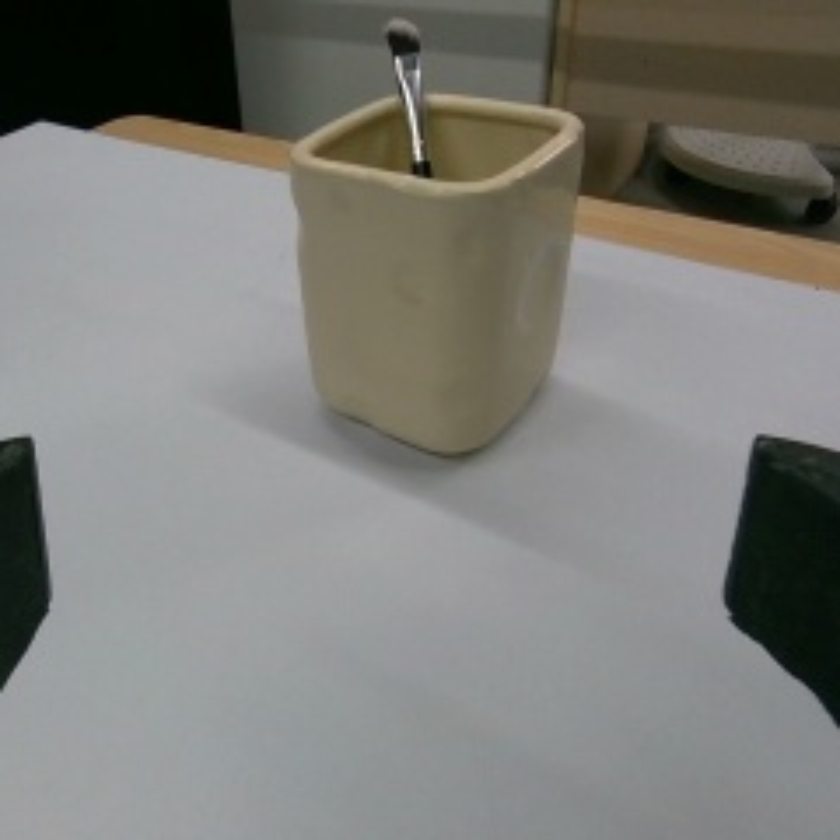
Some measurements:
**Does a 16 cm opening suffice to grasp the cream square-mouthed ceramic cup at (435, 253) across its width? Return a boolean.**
true

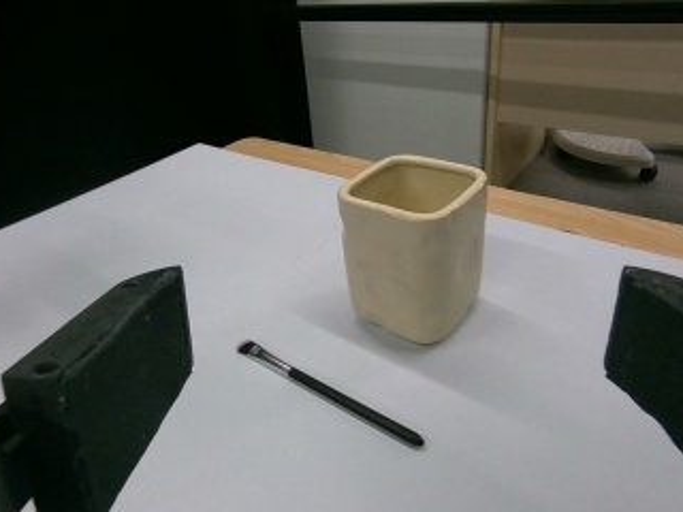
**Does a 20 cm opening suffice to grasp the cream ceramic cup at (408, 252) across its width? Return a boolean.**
true

